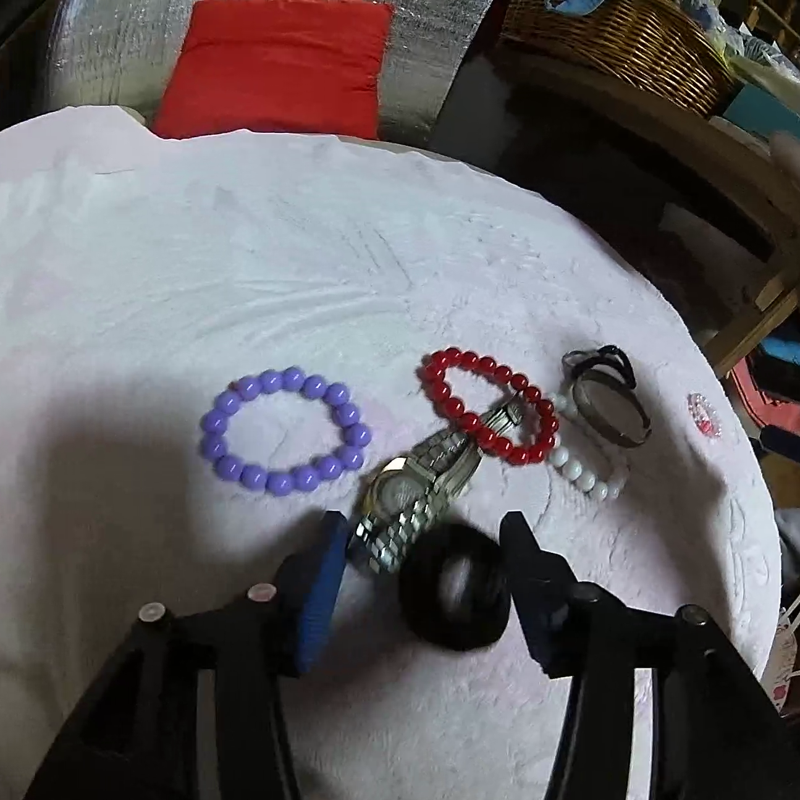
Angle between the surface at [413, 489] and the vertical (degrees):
81°
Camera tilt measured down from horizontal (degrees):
49°
